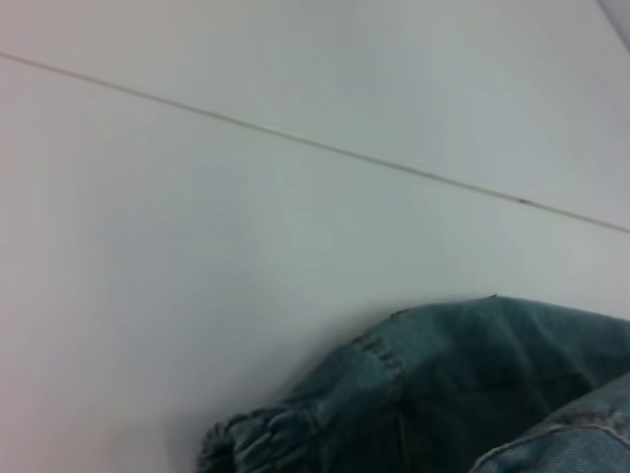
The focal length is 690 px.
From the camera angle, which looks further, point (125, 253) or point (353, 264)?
point (353, 264)

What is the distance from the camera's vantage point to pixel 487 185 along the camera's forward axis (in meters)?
0.555

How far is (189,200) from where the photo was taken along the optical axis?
0.353 m

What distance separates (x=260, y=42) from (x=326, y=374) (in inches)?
9.75

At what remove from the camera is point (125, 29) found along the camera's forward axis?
39.8 cm

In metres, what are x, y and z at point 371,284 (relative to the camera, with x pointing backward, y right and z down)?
(-0.402, 0.033, 0.028)

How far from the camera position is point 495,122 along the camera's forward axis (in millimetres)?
628

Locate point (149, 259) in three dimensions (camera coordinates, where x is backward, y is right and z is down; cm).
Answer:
(-31.6, -7.6, 1.0)

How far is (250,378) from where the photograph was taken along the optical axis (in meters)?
0.313

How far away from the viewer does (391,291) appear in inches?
16.11

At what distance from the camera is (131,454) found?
260 mm

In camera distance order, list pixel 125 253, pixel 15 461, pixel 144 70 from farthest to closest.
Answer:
pixel 144 70
pixel 125 253
pixel 15 461

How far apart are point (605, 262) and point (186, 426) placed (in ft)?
1.452

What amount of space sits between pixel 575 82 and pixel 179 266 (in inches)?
25.43

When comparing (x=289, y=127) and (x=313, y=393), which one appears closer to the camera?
(x=313, y=393)

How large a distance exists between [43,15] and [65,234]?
0.137 meters

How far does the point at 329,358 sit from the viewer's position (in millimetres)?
344

